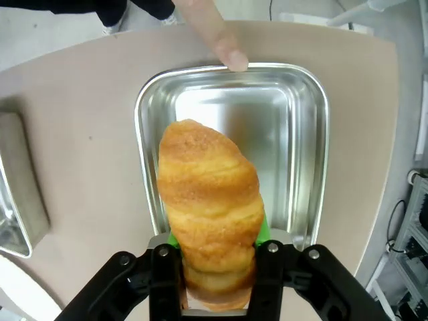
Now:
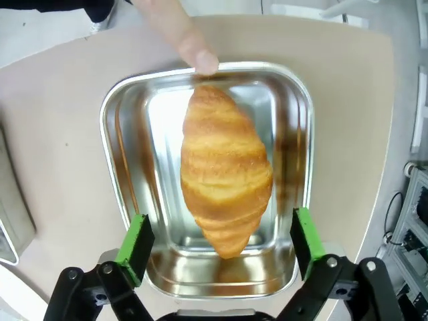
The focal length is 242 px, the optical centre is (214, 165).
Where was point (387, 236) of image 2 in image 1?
[390, 244]
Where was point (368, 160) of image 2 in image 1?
[376, 159]
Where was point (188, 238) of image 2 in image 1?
hidden
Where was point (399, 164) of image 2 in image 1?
[403, 172]
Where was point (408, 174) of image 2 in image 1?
[411, 182]
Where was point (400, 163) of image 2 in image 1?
[404, 171]
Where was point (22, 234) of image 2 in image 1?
[36, 227]
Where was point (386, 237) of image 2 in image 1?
[389, 245]
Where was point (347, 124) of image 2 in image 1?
[356, 124]
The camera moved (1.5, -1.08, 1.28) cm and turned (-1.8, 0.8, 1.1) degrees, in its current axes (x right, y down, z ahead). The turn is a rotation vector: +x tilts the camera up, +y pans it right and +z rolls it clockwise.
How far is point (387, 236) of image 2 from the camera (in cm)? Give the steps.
In image 1: (390, 244)
Lens distortion: too large to triangulate
Depth by eye ≈ 122.5 cm
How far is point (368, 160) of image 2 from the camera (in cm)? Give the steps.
In image 1: (376, 159)
Lens distortion: too large to triangulate
Depth by eye ≈ 19.0 cm
